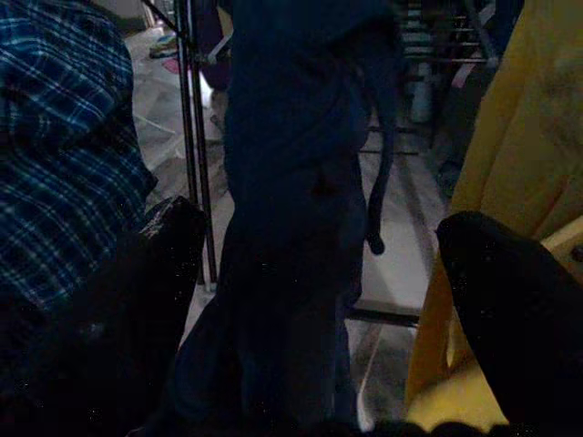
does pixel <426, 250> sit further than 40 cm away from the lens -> yes
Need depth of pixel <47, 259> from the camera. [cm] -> 23.3 cm
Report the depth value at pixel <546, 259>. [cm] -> 7.1 cm
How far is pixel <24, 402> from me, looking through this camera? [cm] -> 5.2 cm
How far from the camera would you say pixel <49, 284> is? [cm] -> 23.6 cm
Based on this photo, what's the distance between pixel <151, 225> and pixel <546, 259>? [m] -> 0.080 m
